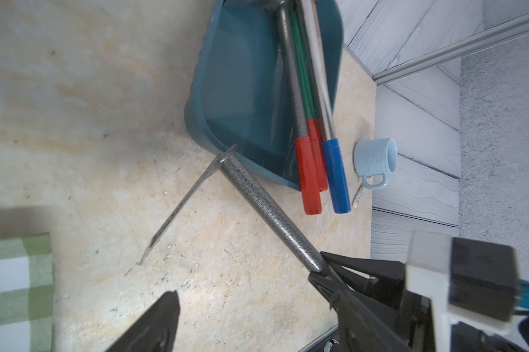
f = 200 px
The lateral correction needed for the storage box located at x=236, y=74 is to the left.
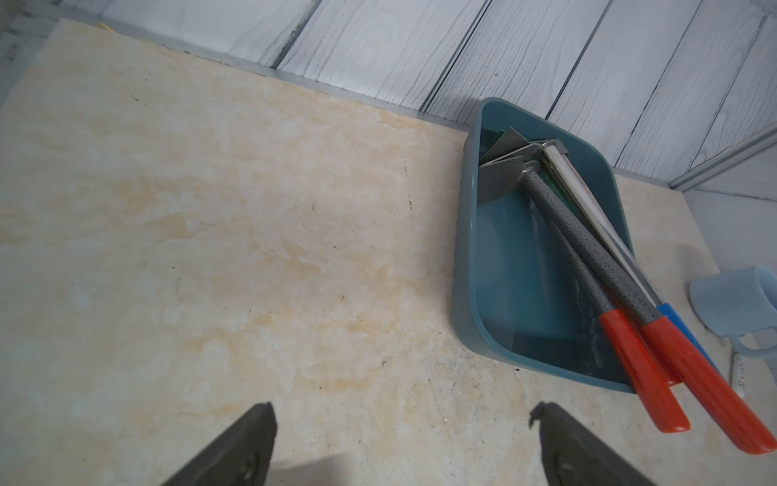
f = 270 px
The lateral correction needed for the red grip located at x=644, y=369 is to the right.
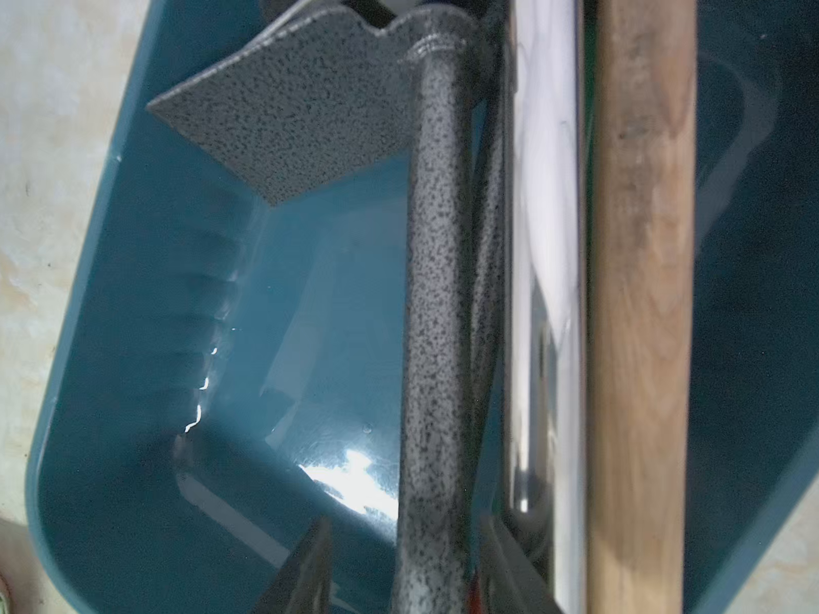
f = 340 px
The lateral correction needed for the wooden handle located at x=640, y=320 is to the right.
